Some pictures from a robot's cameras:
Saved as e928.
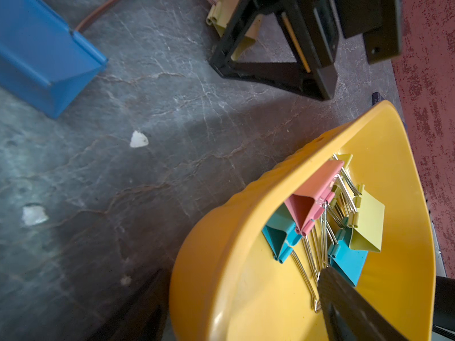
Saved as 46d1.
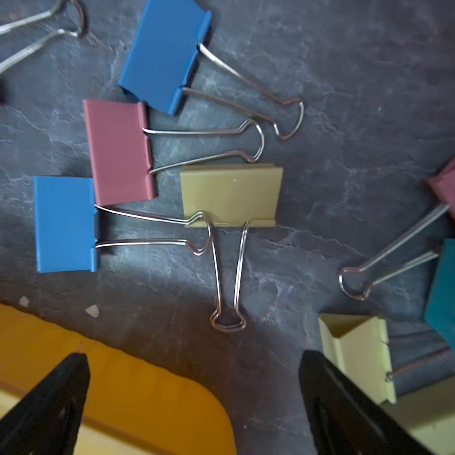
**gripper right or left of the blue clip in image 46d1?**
Right.

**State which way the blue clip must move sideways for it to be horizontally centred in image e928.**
Right.

